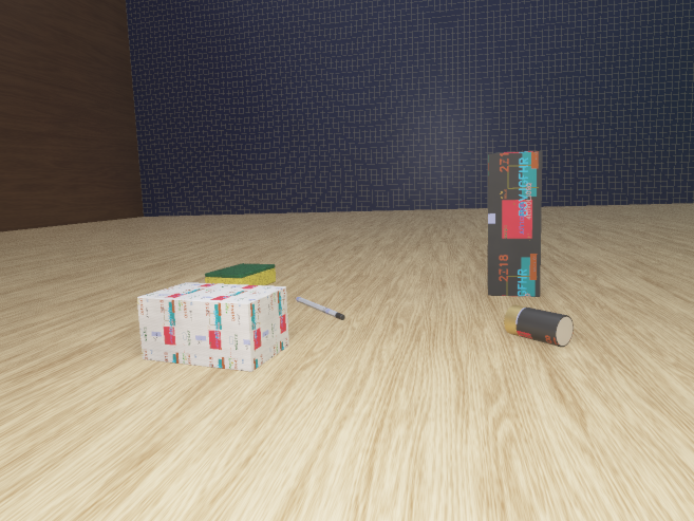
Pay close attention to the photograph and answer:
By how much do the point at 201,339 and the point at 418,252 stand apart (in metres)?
0.853

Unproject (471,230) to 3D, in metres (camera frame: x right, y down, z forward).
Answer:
(0.446, -0.106, 1.774)

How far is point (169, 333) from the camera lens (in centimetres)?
48.9

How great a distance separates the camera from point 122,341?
0.571m

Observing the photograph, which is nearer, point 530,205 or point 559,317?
point 559,317

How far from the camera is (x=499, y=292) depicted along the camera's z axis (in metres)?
0.743

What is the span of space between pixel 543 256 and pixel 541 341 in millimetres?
653

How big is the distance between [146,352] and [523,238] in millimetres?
527

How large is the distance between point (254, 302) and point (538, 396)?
0.844 feet

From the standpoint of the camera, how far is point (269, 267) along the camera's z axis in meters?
0.889

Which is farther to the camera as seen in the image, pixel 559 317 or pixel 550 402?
pixel 559 317

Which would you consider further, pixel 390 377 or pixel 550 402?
pixel 390 377

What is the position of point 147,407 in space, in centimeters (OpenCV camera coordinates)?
(-16.0, 11.7, 39.4)

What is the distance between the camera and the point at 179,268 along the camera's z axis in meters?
1.109

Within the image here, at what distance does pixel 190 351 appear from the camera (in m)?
0.484

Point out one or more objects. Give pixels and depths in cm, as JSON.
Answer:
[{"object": "box", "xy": [214, 324], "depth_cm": 46.9}, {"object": "sponge", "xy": [243, 275], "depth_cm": 81.3}, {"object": "battery", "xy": [539, 324], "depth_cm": 51.1}]

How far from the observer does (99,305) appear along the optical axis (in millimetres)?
761

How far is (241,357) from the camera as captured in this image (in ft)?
1.524
